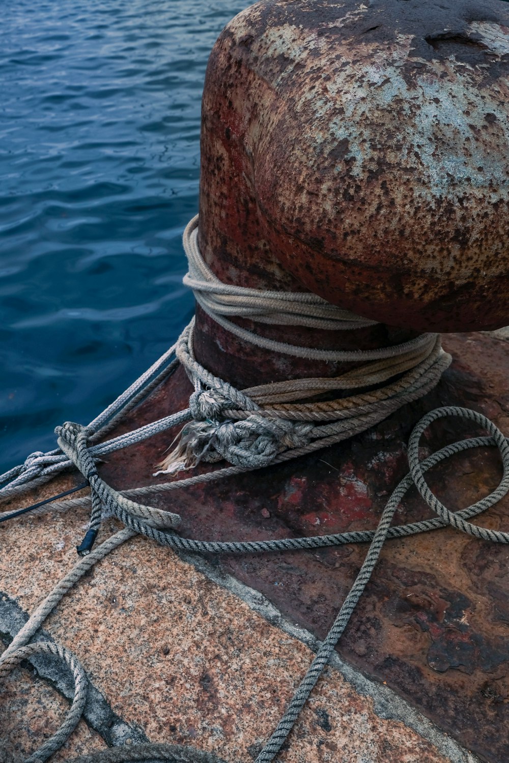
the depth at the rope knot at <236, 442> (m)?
1.442 metres, roughly.
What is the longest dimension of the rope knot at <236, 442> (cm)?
I'd put the rope knot at <236, 442> at 22.0 centimetres.
